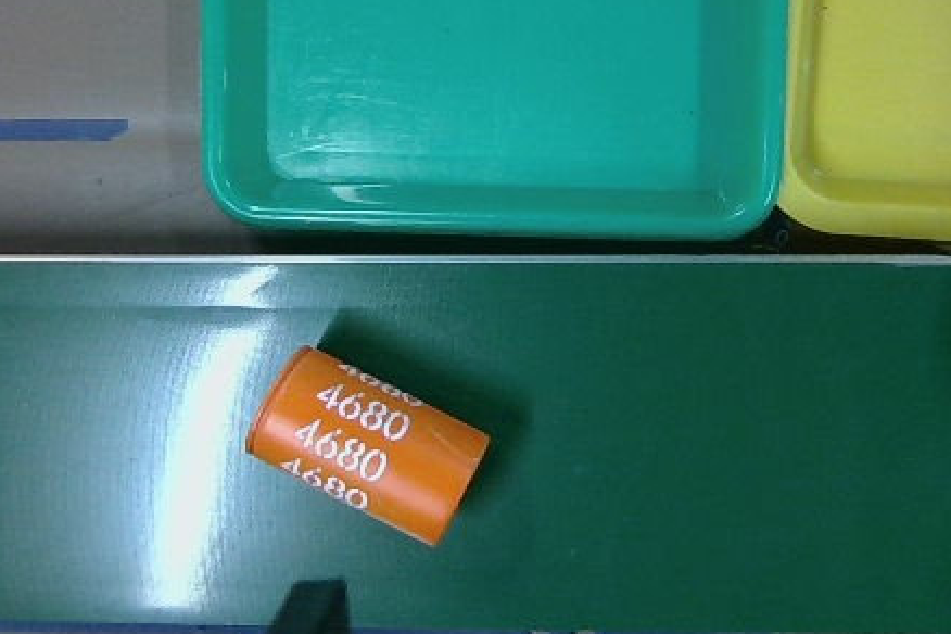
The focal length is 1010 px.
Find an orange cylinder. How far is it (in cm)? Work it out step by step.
Position in the image: (346, 433)
Edges: (269, 395), (464, 492)
Apparent size = sqrt((464 - 269)^2 + (492 - 395)^2) = 218 px
Physical size: about 8.1 cm
Depth = focal length * physical size / apparent size = 1010 * 8.1 / 218 = 37.5 cm
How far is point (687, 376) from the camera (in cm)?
39.6
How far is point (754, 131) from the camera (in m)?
0.432
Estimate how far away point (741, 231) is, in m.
0.430
